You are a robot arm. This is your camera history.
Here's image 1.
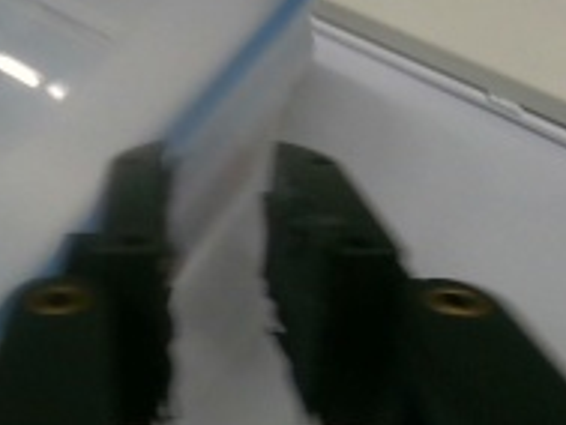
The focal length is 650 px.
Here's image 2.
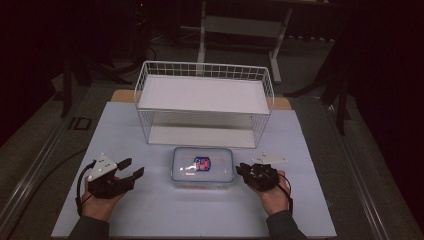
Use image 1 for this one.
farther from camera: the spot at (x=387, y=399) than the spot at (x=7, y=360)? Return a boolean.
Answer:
True
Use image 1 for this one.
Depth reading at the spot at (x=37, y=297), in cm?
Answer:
6.9
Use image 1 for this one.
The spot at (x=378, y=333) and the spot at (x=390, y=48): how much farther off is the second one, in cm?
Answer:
13.6
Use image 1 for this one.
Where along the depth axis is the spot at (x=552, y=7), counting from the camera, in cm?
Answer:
21.9
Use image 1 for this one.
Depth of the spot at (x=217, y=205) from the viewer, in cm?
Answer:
17.9
